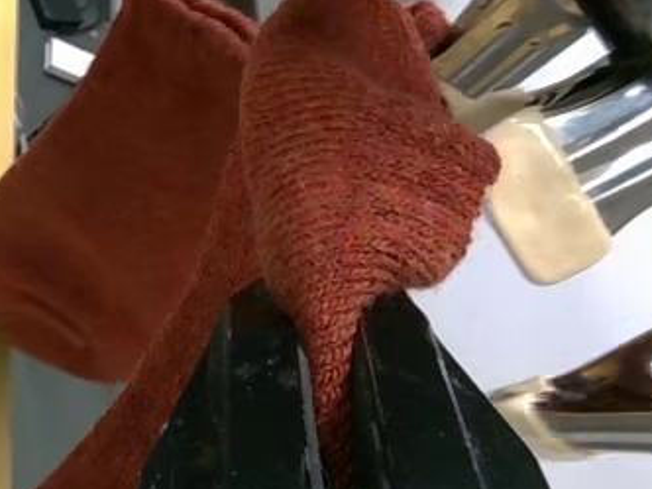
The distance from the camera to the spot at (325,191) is 84 mm.
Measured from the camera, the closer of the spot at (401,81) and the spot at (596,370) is the spot at (401,81).
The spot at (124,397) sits 102 mm from the camera.
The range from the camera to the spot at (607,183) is 102 mm.
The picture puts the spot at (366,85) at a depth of 93 mm.
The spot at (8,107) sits 310 mm from the camera.
